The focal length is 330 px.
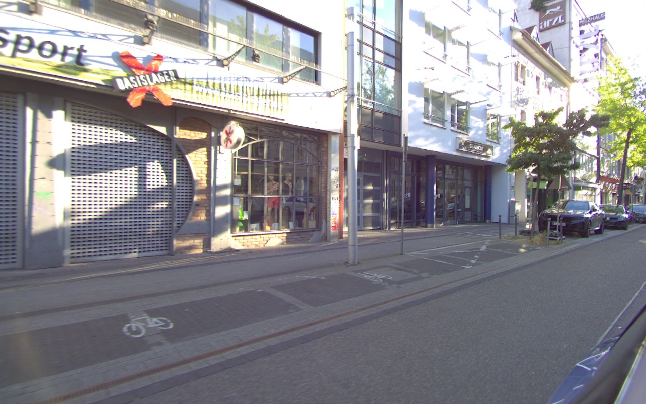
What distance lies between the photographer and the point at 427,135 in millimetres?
15061

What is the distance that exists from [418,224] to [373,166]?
15.1 feet

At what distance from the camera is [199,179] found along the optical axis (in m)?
8.84

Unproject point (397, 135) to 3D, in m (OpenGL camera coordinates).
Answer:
(3.37, 2.58, -14.28)

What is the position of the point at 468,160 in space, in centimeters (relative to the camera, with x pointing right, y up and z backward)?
(894, 217, -1989)

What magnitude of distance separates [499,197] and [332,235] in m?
15.2

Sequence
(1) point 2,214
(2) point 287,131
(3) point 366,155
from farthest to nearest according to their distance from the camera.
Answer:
(3) point 366,155
(2) point 287,131
(1) point 2,214

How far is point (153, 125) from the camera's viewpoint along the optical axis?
8.11 metres

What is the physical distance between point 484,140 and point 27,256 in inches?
773

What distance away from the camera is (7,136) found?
6.60 meters

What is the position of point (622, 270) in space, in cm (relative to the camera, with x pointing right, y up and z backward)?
(664, -152, -731)

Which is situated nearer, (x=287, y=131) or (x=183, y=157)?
(x=183, y=157)

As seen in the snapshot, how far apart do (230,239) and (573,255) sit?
385 inches

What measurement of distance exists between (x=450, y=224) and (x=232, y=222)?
12883mm

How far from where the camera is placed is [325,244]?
414 inches

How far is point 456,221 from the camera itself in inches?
767

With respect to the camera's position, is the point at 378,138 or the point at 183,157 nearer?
the point at 183,157

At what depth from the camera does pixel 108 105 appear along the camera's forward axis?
7.52 m

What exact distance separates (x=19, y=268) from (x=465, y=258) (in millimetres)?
9960

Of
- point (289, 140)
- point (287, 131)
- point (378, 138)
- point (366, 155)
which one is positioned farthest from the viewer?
point (366, 155)

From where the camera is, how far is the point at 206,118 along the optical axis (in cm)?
892

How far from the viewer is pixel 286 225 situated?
10836 mm

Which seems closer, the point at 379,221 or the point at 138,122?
the point at 138,122
